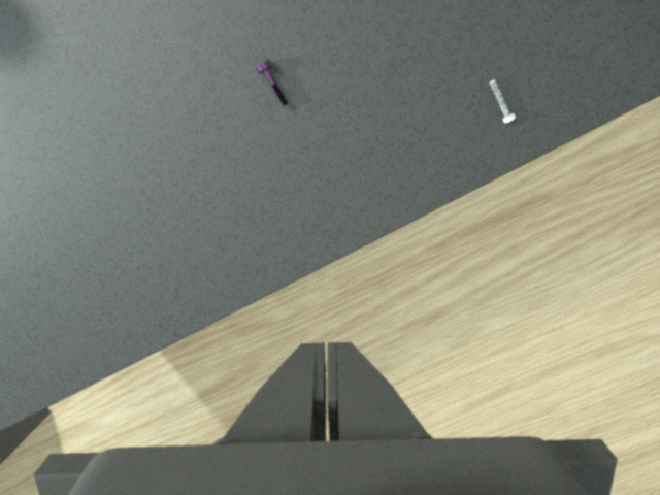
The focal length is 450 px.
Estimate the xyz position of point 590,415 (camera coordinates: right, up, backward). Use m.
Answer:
(0.788, -0.507, -1.357)

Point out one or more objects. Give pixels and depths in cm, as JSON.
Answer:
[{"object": "bolt", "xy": [271, 79], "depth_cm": 37.7}]

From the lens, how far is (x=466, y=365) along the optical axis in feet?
4.324

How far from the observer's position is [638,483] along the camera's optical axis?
142.6 cm

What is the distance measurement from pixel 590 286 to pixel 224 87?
3.933 feet

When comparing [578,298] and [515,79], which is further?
[578,298]

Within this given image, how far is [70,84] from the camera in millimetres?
391

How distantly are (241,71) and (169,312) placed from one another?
243 mm

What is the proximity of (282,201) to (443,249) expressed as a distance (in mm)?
875

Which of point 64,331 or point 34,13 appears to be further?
point 64,331

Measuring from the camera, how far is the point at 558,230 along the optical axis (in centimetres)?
119.4

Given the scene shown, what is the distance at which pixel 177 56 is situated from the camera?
1.256 feet

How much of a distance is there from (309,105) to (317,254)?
136 mm

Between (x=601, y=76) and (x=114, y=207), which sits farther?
(x=114, y=207)

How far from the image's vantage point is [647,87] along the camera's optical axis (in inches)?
15.03

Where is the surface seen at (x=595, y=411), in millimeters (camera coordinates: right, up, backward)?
(802, -496, -1354)

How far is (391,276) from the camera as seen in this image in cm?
124.3

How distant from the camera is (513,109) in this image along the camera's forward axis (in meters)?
0.389
